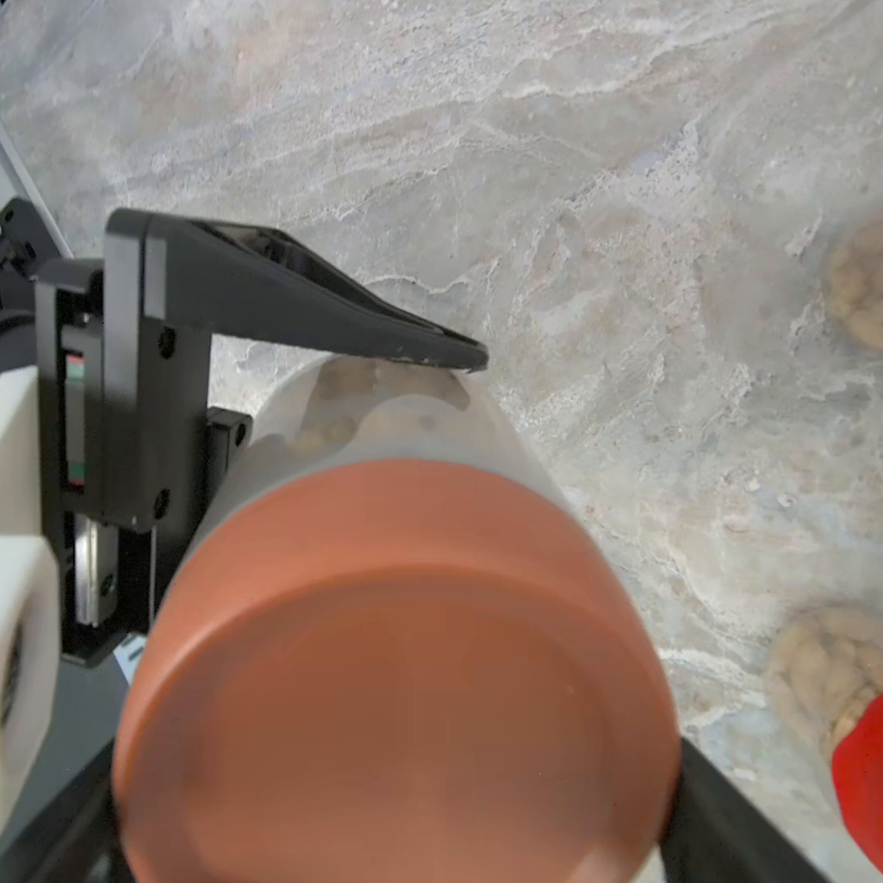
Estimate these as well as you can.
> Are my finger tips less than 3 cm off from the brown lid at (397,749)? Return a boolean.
true
